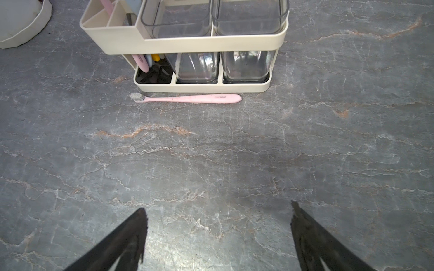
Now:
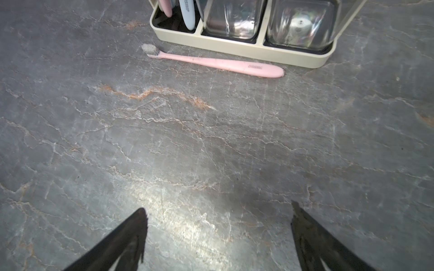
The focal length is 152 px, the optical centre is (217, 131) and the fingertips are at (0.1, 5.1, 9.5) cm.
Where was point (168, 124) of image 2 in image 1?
[158, 153]
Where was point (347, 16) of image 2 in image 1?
[274, 55]
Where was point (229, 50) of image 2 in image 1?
[198, 90]
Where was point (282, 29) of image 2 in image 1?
[233, 70]
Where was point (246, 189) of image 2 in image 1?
[228, 191]
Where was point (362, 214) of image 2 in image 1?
[314, 190]
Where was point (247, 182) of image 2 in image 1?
[228, 185]
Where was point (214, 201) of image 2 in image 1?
[204, 207]
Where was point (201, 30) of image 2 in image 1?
[175, 80]
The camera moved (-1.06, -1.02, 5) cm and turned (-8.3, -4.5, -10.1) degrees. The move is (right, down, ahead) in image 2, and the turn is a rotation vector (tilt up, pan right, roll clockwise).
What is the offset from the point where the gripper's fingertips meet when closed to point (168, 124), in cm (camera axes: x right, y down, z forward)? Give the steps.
In image 1: (158, 153)
Lens distortion: small
Corrected for the turn = (158, 153) rotated by (8.3, 4.5, 10.1) degrees = (171, 121)
Shift in x = 171 - 168 = 3 px, too small to triangulate
Estimated depth ≈ 19.1 cm
Right of the camera = (x - centre x) · depth / focal length = (168 - 217) · 19.1 / 152 = -6.2 cm
Down from the camera = (y - centre y) · depth / focal length = (124 - 131) · 19.1 / 152 = -0.9 cm
From the fingertips = (right, down, depth) - fingertips = (-6.2, -0.9, 19.1) - (0.1, 5.1, 9.5) = (-6.3, -6.0, 9.6) cm
Between the fingers? no
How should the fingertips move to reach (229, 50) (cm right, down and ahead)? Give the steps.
In image 1: (198, 90)
Lens distortion: small, but non-square pixels can throw off triangulation
Estimated depth ≈ 19.1 cm
Right of the camera ≈ 1.4 cm
Down from the camera ≈ -9.6 cm
From the fingertips = (right, down, depth) - fingertips = (1.4, -9.6, 19.1) - (0.1, 5.1, 9.5) = (1.3, -14.7, 9.6) cm
Between the fingers? no
